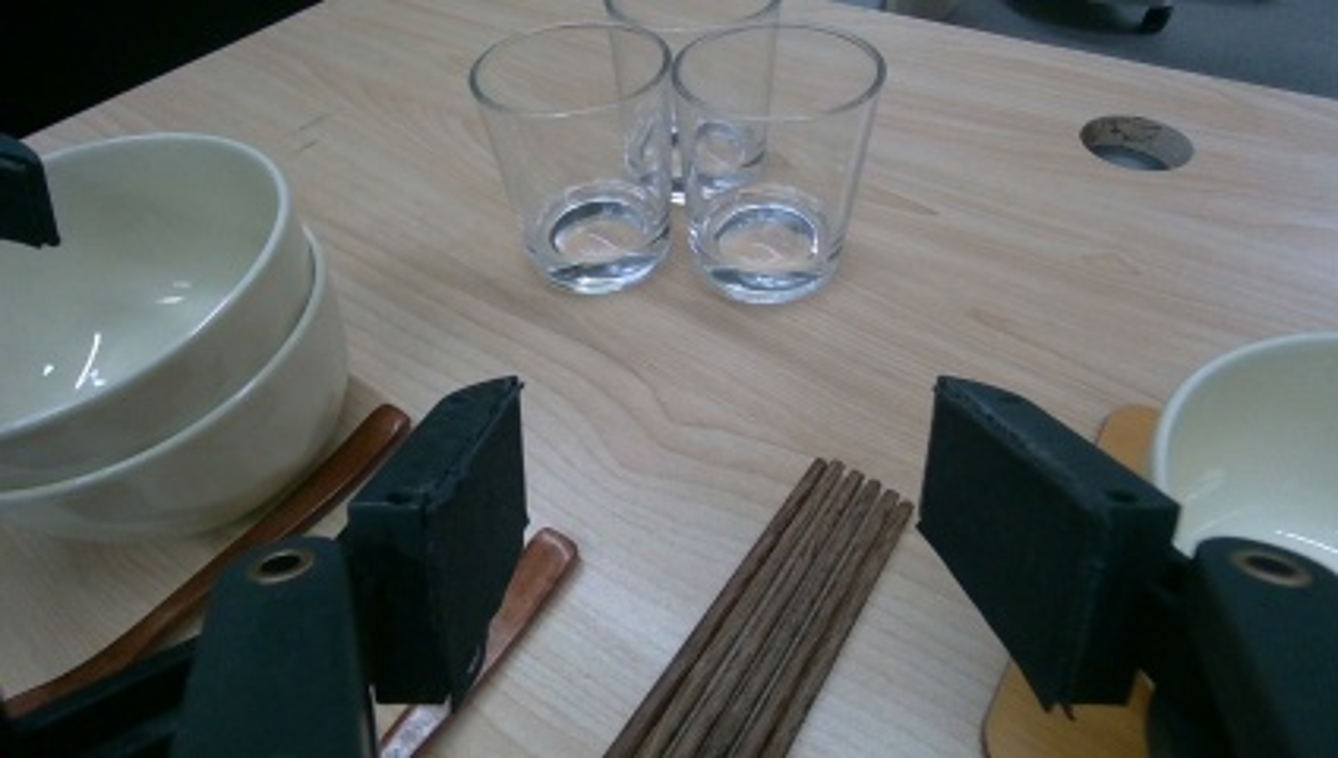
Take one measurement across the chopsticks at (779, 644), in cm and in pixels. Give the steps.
Actual size ≈ 3.5 cm
Endpoints: (717, 600), (825, 677)
Apparent size = √((825 − 717)² + (677 − 600)²) = 133 px
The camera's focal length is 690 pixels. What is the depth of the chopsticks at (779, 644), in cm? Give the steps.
Depth = focal length × actual size / apparent size = 690 × 3.5 / 133 = 18.2 cm
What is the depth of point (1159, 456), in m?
0.145
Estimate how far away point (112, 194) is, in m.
0.223
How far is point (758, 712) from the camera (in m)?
0.179
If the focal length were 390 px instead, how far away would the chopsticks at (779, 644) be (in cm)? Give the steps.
Depth = focal length × actual size / apparent size = 390 × 3.5 / 133 = 10.3 cm
